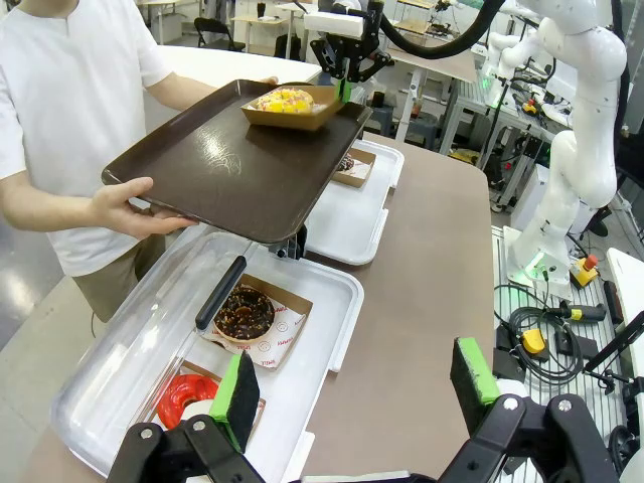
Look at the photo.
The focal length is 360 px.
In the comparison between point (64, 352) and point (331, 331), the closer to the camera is point (331, 331).
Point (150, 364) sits 0.436 m from the camera.
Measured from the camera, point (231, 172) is 0.456 m away.
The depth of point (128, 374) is 0.418 m.
